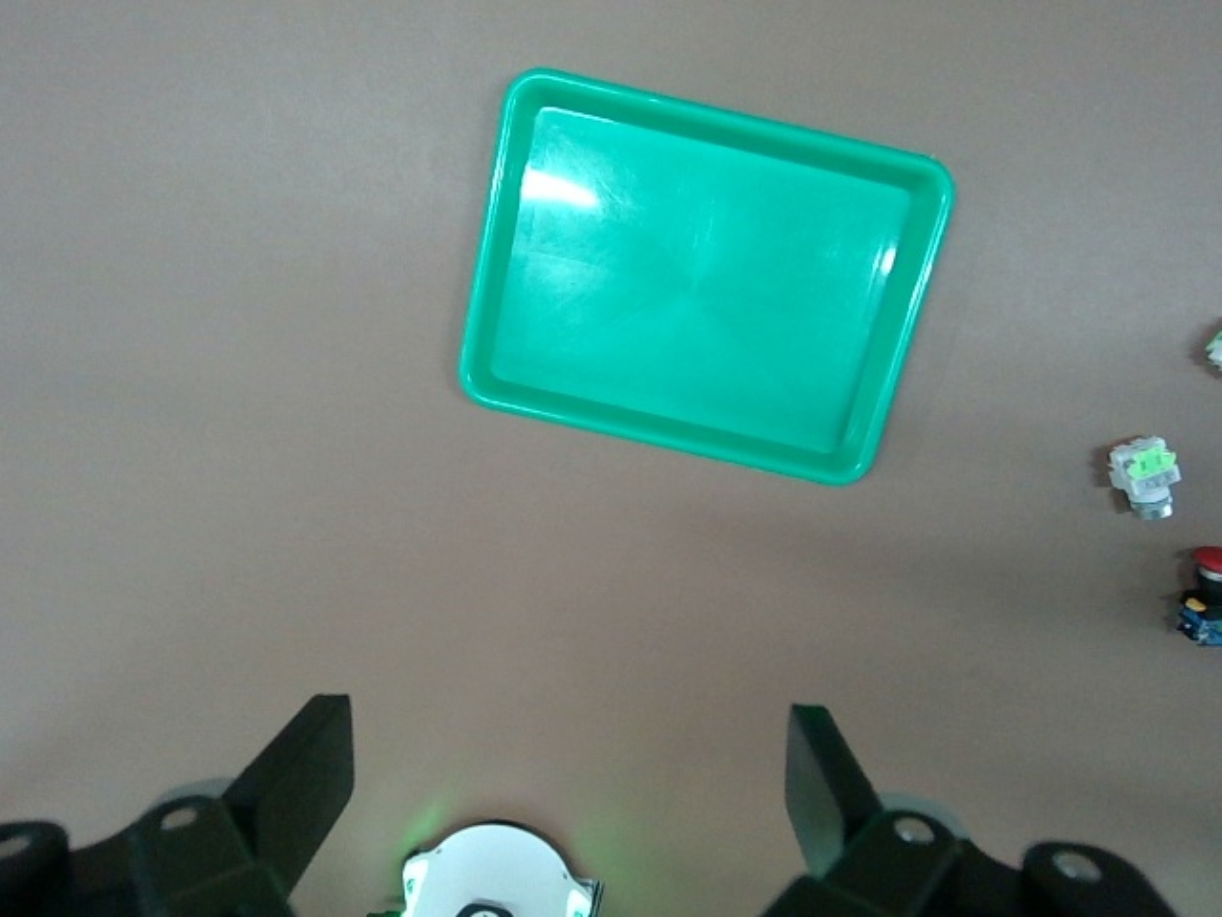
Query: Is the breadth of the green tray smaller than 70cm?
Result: yes
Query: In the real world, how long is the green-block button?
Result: 6.9cm end to end.
